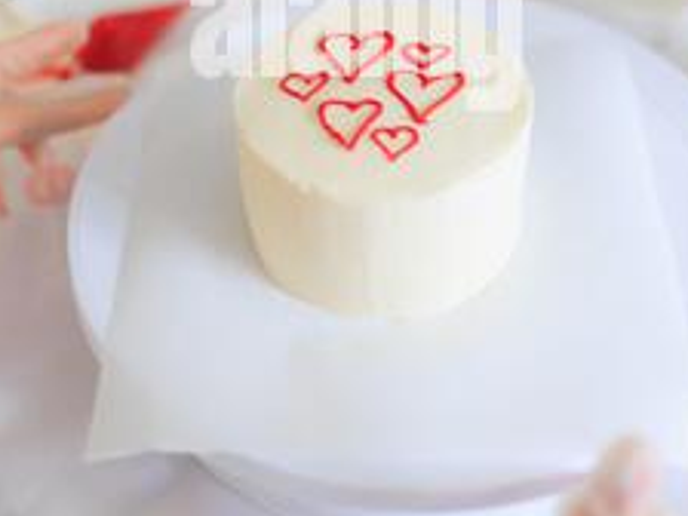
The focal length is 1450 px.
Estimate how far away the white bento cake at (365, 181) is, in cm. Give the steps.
Opposite edges: (347, 7), (349, 316)
Actual size ≈ 13.2 cm
Size in pixels = √((349 − 347)² + (316 − 7)²) = 309 px
Distance from the camera = focal length × actual size ÷ size in pixels = 1450 × 13.2 ÷ 309 = 61.9 cm
